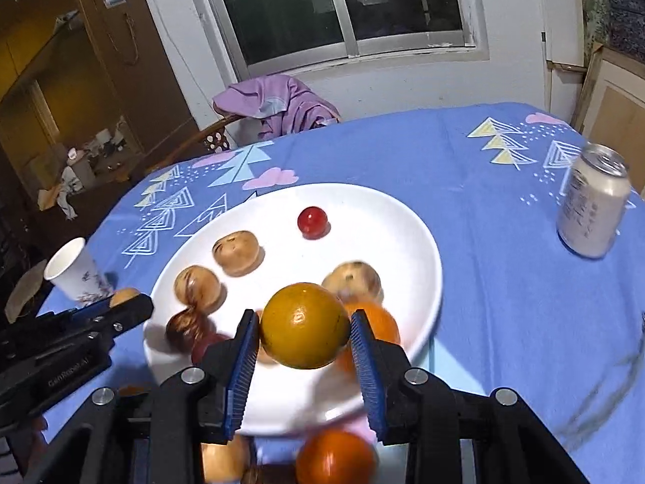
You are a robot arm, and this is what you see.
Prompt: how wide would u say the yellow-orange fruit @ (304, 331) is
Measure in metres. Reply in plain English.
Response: From the image, the width of the yellow-orange fruit @ (304, 331) is estimated at 0.035 metres.

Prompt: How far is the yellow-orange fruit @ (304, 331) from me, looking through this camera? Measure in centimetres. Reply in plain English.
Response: In this image, the depth of the yellow-orange fruit @ (304, 331) is roughly 11.3 centimetres.

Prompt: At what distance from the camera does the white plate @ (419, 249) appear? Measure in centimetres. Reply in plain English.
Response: The depth of the white plate @ (419, 249) is 23.6 centimetres.

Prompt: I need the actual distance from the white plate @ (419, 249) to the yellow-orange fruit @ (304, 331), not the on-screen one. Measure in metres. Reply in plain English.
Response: The Euclidean distance from the white plate @ (419, 249) to the yellow-orange fruit @ (304, 331) measures 0.156 metres.

